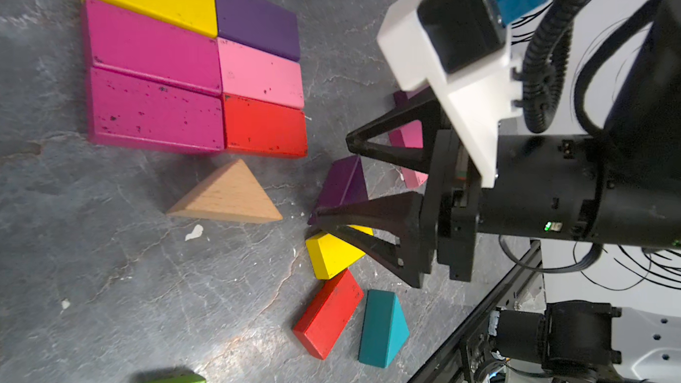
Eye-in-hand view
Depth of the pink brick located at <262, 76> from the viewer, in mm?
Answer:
The depth is 208 millimeters.
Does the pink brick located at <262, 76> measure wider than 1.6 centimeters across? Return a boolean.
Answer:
true
